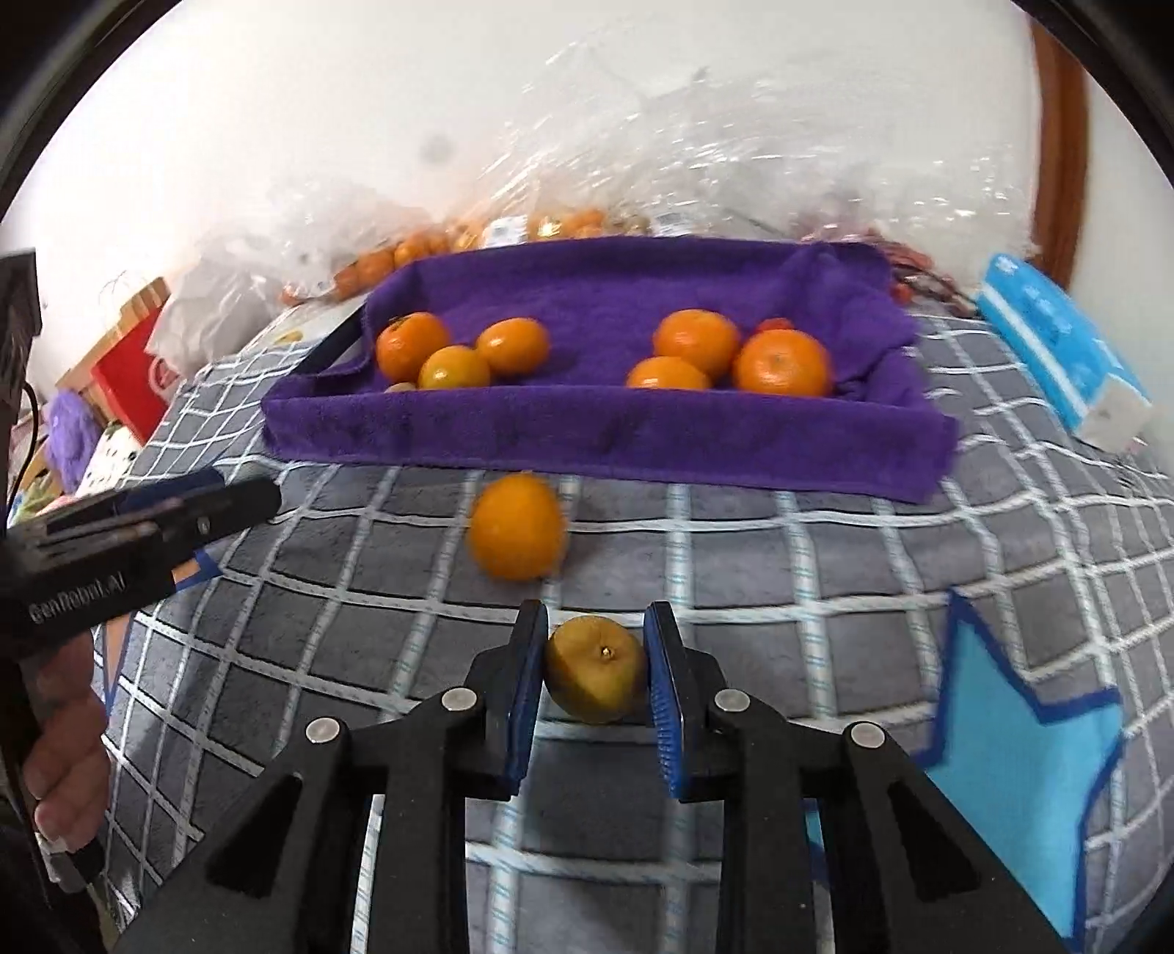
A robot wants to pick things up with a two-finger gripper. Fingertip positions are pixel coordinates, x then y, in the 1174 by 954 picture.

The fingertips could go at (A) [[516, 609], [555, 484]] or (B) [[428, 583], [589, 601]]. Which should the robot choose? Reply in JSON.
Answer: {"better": "A", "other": "slips"}

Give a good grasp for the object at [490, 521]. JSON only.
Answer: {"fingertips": [[445, 566], [595, 517]]}

